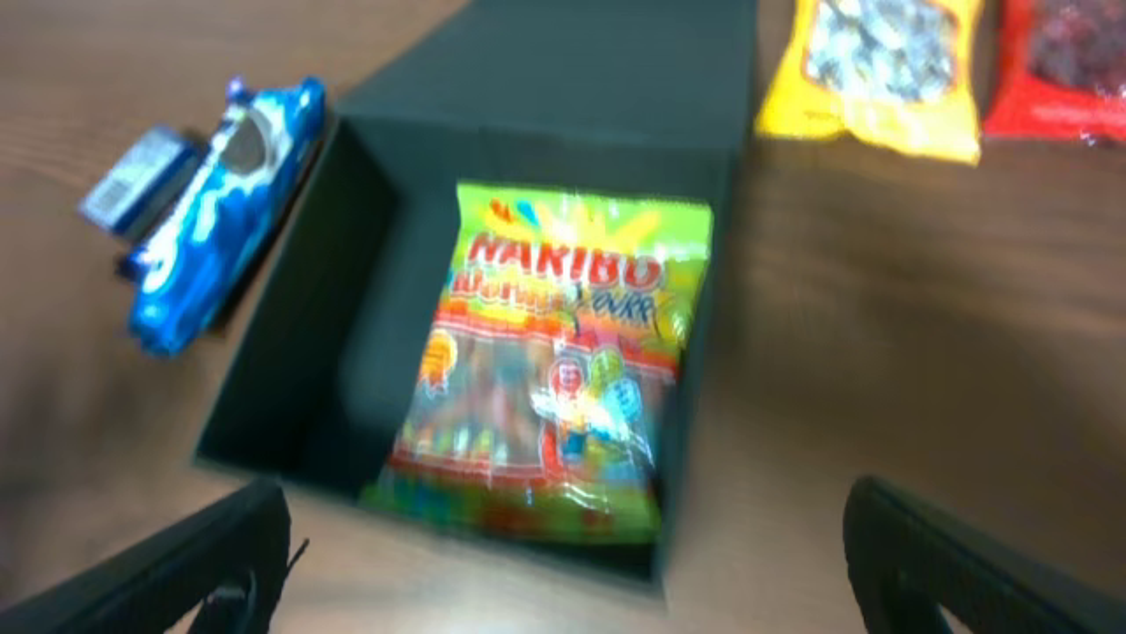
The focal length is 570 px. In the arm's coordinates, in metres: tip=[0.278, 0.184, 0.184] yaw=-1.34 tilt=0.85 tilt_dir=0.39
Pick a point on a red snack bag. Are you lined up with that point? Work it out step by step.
Red snack bag: at (1061, 95)
Spot straight below the gripper: (627, 545)
Gap right in the image ≈ 0.232 m
Gap up in the image ≈ 0.213 m
Image right, in the arm's axes = (cos(yaw), sin(yaw)) = (cos(-1.34), sin(-1.34)) = (0.229, -0.973)
Image up, in the arm's axes = (-sin(yaw), cos(yaw)) = (0.973, 0.229)
Move = gap right × image right + gap up × image up = 0.232 × (0.229, -0.973) + 0.213 × (0.973, 0.229) = (0.260, -0.177) m
New position = tip + move = (0.278, 0.184) + (0.260, -0.177) = (0.538, 0.007) m
Distance to move = √(0.260² + (-0.177)²) = 0.315 m
Lined up (within 0.02 m)? 0.315 ≥ 0.02, so no
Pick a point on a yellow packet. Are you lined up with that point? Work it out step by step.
Yellow packet: at (873, 71)
Spot straight below the gripper: (627, 545)
Gap right in the image ≈ 0.146 m
Gap up in the image ≈ 0.242 m
Image right, in the arm's axes = (cos(yaw), sin(yaw)) = (cos(-1.34), sin(-1.34)) = (0.229, -0.973)
Image up, in the arm's axes = (-sin(yaw), cos(yaw)) = (0.973, 0.229)
Move = gap right × image right + gap up × image up = 0.146 × (0.229, -0.973) + 0.242 × (0.973, 0.229) = (0.269, -0.087) m
New position = tip + move = (0.278, 0.184) + (0.269, -0.087) = (0.547, 0.097) m
Distance to move = √(0.269² + (-0.087)²) = 0.283 m
Lined up (within 0.02 m)? 0.283 ≥ 0.02, so no
